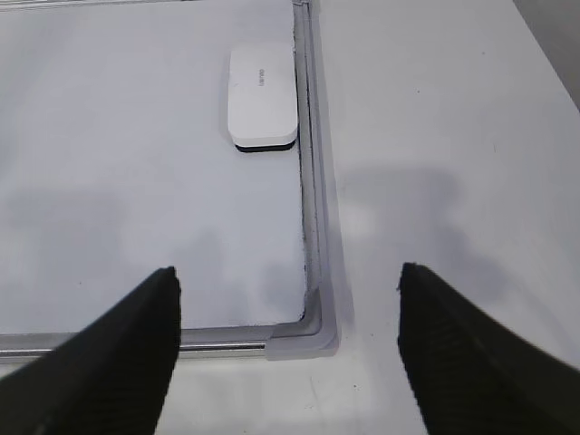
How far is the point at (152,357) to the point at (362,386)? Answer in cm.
21.8 centimetres
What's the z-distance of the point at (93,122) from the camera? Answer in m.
0.424 metres
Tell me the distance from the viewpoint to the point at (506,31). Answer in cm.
49.0 centimetres
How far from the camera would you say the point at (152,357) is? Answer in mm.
99 millimetres
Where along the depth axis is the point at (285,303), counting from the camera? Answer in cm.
31.2 centimetres
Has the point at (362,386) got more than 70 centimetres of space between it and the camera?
no
